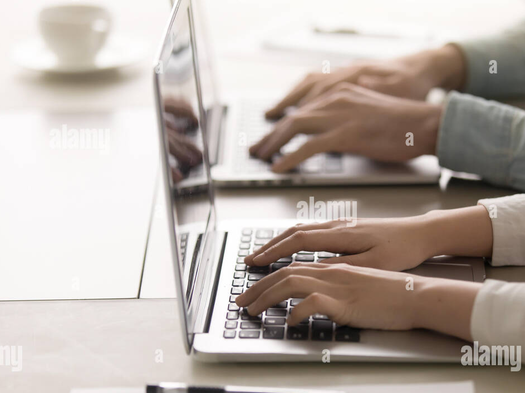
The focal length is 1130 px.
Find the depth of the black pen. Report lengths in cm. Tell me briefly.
Looks like 77 cm.
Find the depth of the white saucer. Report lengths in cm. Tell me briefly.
Looks like 135 cm.
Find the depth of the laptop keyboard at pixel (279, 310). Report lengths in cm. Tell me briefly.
Looks like 85 cm.
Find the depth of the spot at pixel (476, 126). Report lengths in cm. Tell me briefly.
Looks like 107 cm.
